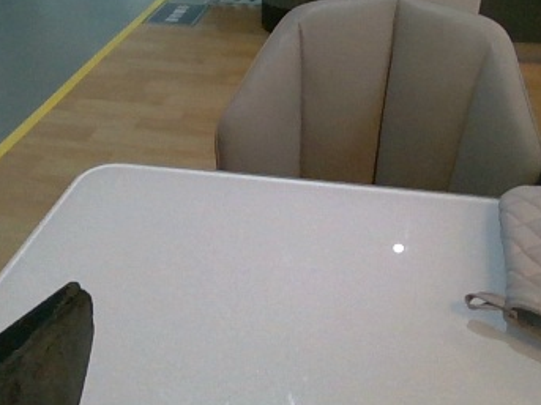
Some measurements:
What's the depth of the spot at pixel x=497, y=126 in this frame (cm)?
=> 85.3
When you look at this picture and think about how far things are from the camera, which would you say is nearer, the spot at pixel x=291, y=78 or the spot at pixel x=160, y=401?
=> spot at pixel x=160, y=401
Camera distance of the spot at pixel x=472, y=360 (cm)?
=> 55.4
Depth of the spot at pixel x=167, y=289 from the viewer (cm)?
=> 63.5
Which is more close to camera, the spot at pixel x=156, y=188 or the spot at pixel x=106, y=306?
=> spot at pixel x=106, y=306
